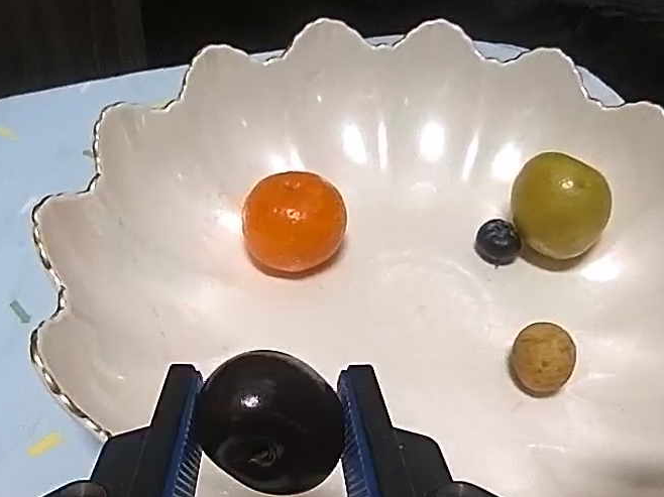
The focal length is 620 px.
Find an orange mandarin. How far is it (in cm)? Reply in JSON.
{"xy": [293, 223], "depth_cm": 25.5}
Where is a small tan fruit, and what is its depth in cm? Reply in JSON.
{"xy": [544, 359], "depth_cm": 21.3}
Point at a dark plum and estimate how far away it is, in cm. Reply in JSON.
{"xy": [267, 422], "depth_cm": 10.6}
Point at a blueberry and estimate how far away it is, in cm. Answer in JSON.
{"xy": [498, 242], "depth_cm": 26.7}
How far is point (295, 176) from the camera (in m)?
0.264
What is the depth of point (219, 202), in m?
0.288
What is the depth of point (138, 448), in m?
0.095
